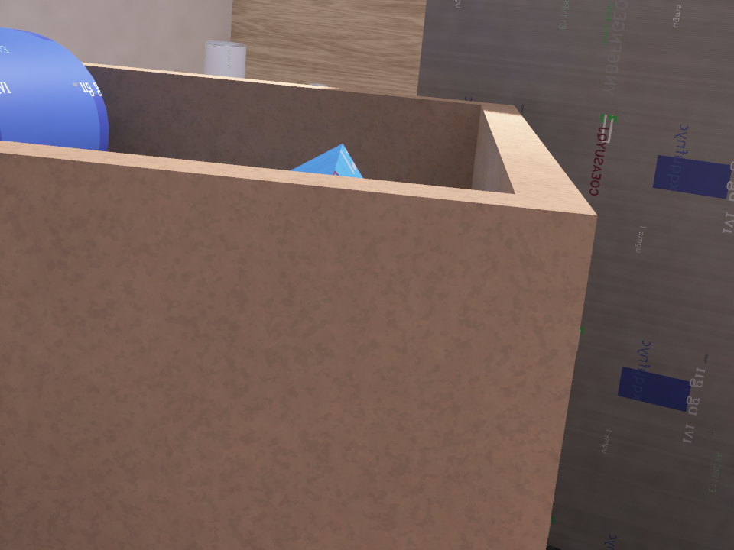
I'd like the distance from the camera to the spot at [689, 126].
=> 0.34 m
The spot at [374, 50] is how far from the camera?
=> 3.18 m
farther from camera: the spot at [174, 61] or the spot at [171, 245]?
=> The spot at [174, 61]
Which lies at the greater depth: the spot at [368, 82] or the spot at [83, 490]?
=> The spot at [368, 82]
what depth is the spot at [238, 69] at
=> 1.79 m
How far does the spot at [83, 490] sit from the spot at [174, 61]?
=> 3.34 m
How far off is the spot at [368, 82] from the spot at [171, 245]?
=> 3.12 m
